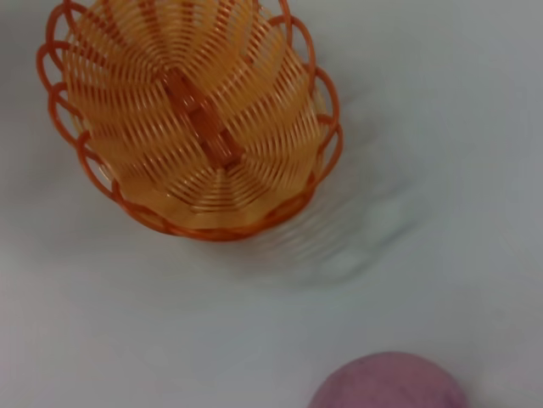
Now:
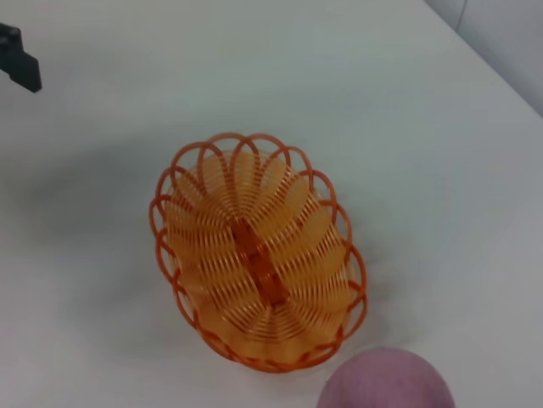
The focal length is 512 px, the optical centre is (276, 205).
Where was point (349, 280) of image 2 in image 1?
[318, 115]
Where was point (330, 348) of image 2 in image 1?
[300, 200]
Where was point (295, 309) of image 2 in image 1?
[255, 168]
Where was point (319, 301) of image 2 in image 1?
[284, 152]
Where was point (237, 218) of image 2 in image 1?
[169, 68]
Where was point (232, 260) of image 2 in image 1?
[167, 120]
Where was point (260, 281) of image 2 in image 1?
[206, 142]
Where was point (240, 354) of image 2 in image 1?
[184, 227]
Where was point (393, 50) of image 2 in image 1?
out of view
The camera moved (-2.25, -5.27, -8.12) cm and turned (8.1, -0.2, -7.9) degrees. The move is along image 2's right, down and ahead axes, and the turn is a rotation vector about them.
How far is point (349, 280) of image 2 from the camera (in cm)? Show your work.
In image 1: (318, 115)
Lens distortion: small
With the camera's turn undone = (318, 115) rotated by (-8.1, 0.2, 7.9) degrees = (326, 195)
Shift in y = 195 - 280 = -85 px
Pixels from centre = 195 - 205 = -10 px
Depth = (focal length · move down - pixels from centre · move ahead) / shift = (512 · (-5.27) - (-10) · (-8.12)) / (-85) = (-2698.24 - 81.2) / (-85) = -2779.44 / (-85) = 32.7 cm
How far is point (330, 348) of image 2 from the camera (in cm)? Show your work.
In image 1: (300, 200)
Lens distortion: small
With the camera's turn undone = (300, 200) rotated by (-8.1, 0.2, 7.9) degrees = (297, 276)
Shift in y = 276 - 348 = -72 px
Pixels from centre = 276 - 205 = 71 px
Depth = (focal length · move down - pixels from centre · move ahead) / shift = (512 · (-5.27) - 71 · (-8.12)) / (-72) = (-2698.24 - (-576.52)) / (-72) = -2121.72 / (-72) = 29.5 cm
